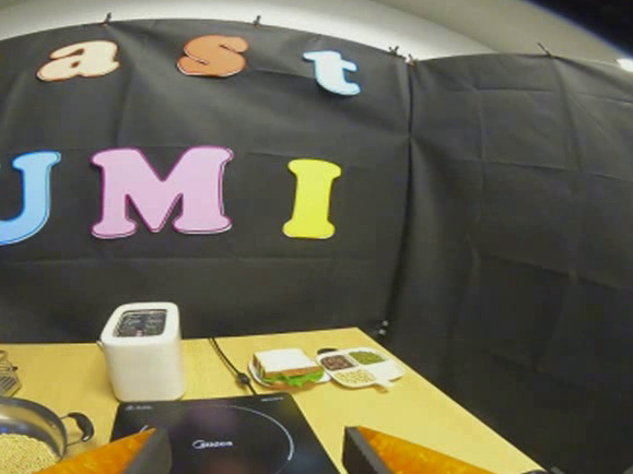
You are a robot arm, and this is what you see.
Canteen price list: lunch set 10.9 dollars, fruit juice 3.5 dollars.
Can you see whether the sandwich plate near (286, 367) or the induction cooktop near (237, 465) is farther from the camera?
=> sandwich plate
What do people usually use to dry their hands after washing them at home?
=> A towel
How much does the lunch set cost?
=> 10.9 dollars
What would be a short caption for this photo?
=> Kitchen table beneath colourful letters
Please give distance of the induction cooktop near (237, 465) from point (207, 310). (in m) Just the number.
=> 0.655
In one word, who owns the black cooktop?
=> Unknown
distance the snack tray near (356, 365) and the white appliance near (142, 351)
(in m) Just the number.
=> 0.435
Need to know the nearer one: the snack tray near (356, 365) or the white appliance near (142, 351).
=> white appliance
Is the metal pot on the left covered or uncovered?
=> The metal pot is uncovered.
